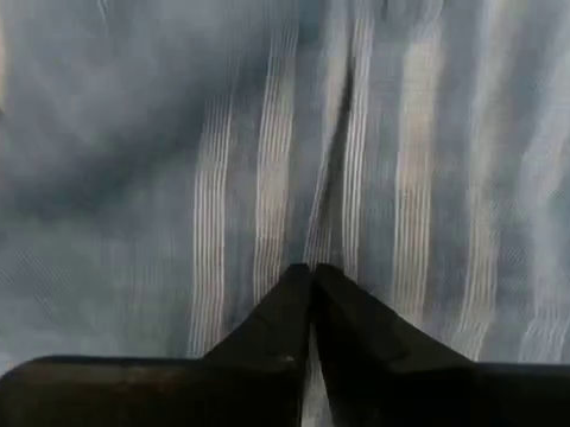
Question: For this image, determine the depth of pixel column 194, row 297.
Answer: Its depth is about 110 mm.

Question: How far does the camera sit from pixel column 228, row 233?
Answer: 109 mm or so.

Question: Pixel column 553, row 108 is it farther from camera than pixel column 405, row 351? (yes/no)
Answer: yes

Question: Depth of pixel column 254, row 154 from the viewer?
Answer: About 107 mm.

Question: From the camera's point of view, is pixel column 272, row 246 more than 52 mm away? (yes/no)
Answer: yes

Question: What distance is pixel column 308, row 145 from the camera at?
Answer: Roughly 106 mm from the viewpoint.

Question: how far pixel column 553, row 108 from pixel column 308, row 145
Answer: roughly 66 mm

